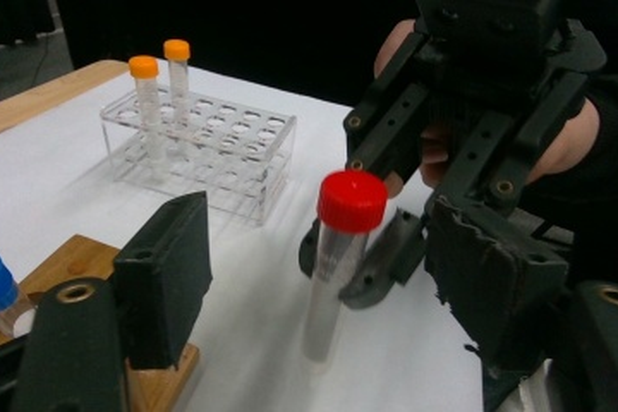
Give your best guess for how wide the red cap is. 2.0 cm
